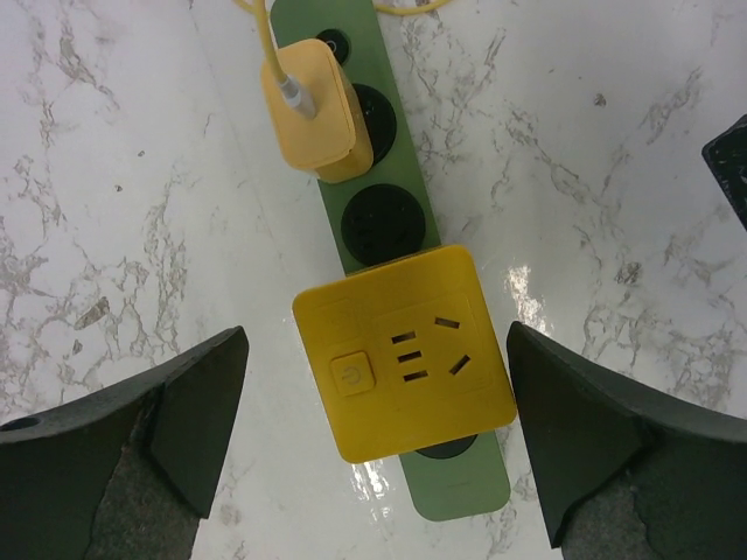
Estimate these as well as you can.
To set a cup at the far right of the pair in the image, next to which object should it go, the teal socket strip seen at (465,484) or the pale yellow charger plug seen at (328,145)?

The teal socket strip.

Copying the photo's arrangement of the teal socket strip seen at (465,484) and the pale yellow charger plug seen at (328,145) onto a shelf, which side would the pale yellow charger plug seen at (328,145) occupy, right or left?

Left.

